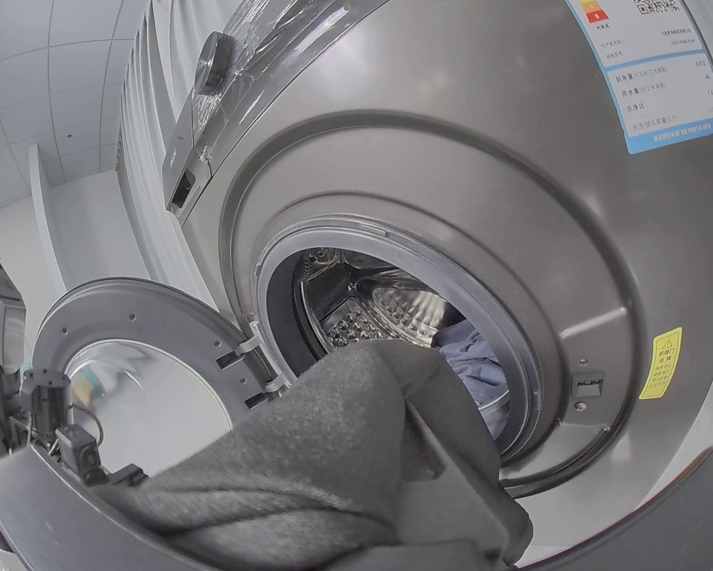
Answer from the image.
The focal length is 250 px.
How far is the point at (211,154) from me, looking through this camera? Tell me briefly.
That's 0.213 m.
What's the depth of the point at (230,311) in this frame? Tell me briefly.
0.372 m from the camera.
Compute the depth of the point at (141,303) in camera coordinates. Tell me briefly.
About 0.277 m.
what depth is the point at (507,360) at
Tell me briefly.
Maybe 0.141 m.
Is the point at (390,203) nearer the camera than the point at (202,413), or is it the reverse? Tell me briefly.
The point at (390,203).
How far back from the lens is the point at (351,83)? Tell me briefly.
Approximately 0.110 m.
Give the 3D distance separating the point at (390,203) and the point at (202,413). Tell me briefly.
Roughly 0.394 m in a straight line.
